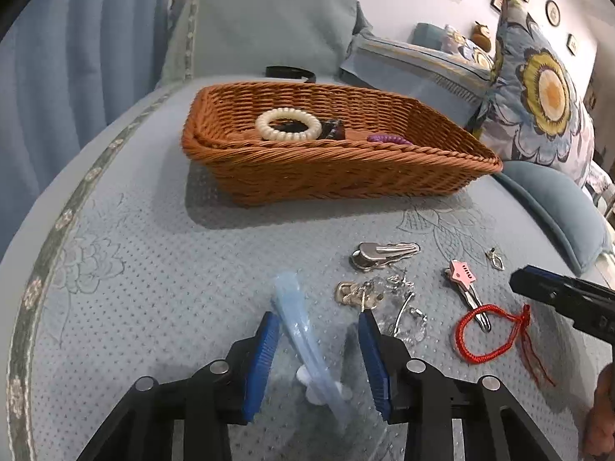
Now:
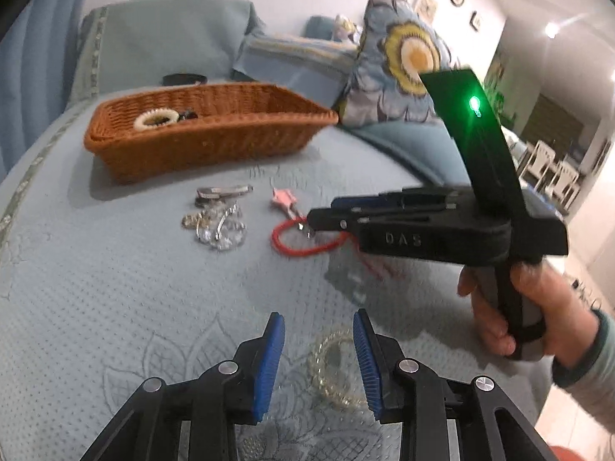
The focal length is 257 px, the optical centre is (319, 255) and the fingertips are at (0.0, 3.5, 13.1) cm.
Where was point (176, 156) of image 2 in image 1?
[320, 182]
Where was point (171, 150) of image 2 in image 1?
[316, 175]
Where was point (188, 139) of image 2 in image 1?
[344, 166]
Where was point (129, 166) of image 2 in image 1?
[252, 186]
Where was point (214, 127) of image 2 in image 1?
[380, 157]
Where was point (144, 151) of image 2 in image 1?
[280, 171]
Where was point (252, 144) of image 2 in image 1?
[412, 182]
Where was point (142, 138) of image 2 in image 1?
[285, 157]
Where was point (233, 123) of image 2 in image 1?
[402, 155]
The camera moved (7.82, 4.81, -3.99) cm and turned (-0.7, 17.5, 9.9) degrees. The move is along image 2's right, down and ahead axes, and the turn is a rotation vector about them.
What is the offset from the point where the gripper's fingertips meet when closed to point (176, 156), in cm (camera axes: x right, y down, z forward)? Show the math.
In image 1: (320, 182)
Lens distortion: too large to triangulate
Depth by eye ~ 20.9 cm
Right of the camera ~ -14.0 cm
Down from the camera ~ -9.7 cm
From the fingertips = (right, down, depth) - fingertips = (-14.0, -9.7, 20.9) - (0.0, 3.5, 13.1) = (-14.0, -13.2, 7.8) cm
Is that point where the fingertips would close? no
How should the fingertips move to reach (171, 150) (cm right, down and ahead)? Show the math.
In image 1: (316, 175)
Lens distortion: too large to triangulate
Depth by eye ~ 19.6 cm
Right of the camera ~ -13.8 cm
Down from the camera ~ -9.8 cm
From the fingertips = (right, down, depth) - fingertips = (-13.8, -9.8, 19.6) - (0.0, 3.5, 13.1) = (-13.8, -13.3, 6.5) cm
Is that point where the fingertips would close? no
